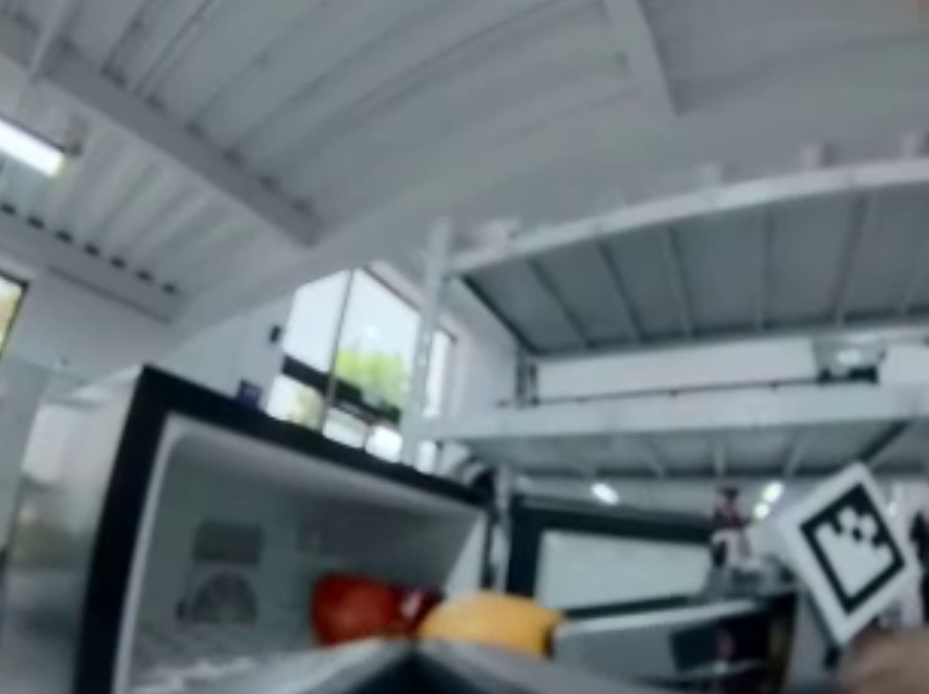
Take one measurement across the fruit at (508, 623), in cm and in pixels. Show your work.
True span: about 6.4 cm
Opposite edges: (430, 612), (557, 630)
Apparent span = sqrt((557 - 430)^2 + (630 - 612)^2) = 128 px
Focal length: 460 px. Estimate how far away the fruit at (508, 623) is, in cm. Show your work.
Distance from the camera = focal length * true span / apparent span = 460 * 6.4 / 128 = 23.0 cm
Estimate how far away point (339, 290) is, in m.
4.587
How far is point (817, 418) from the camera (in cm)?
55.5
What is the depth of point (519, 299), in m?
1.227
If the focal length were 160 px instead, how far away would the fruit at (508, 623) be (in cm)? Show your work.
Distance from the camera = focal length * true span / apparent span = 160 * 6.4 / 128 = 8.0 cm
